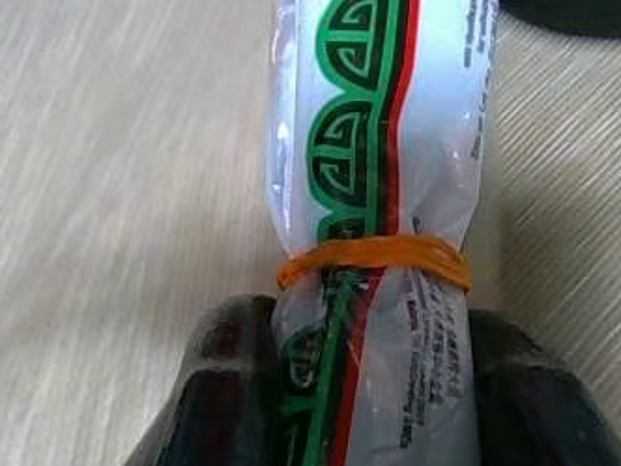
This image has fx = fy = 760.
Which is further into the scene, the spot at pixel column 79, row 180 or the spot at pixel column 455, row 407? the spot at pixel column 79, row 180
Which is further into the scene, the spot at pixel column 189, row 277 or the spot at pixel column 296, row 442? the spot at pixel column 189, row 277
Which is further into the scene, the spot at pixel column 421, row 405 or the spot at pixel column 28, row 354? the spot at pixel column 28, row 354
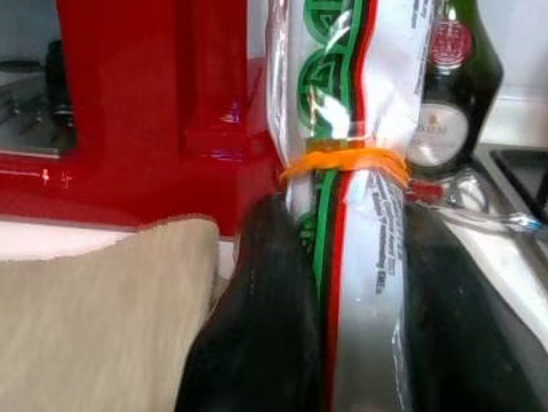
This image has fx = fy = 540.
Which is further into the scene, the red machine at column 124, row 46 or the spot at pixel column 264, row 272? the red machine at column 124, row 46
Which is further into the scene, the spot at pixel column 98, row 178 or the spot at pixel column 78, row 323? the spot at pixel column 98, row 178
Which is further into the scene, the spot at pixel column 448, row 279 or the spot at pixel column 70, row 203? the spot at pixel column 70, row 203
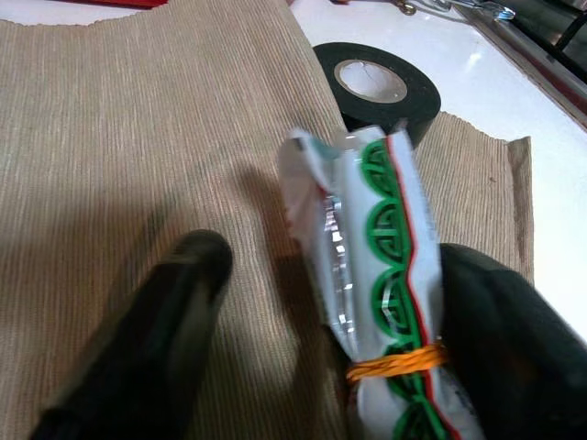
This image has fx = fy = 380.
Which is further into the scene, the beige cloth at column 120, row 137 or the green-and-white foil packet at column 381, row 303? the beige cloth
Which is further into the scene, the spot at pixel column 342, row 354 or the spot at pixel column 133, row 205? the spot at pixel column 133, row 205
